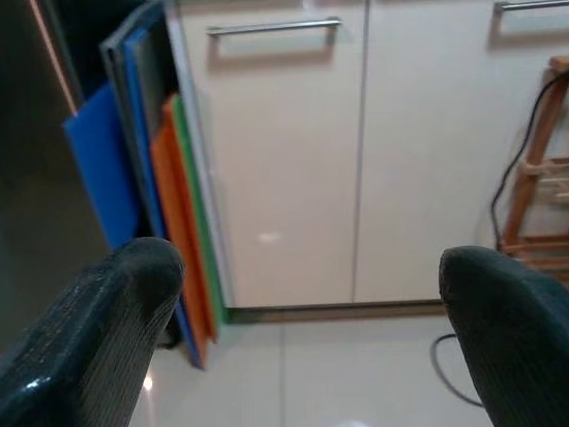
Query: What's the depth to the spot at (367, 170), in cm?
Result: 80.2 cm
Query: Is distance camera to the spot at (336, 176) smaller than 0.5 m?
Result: no
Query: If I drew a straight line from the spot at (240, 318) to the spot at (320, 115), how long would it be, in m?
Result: 0.566 m
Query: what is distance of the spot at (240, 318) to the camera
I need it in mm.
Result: 1052 mm
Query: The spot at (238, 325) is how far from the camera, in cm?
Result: 103.8 cm
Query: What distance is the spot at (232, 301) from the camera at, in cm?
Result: 99.8 cm
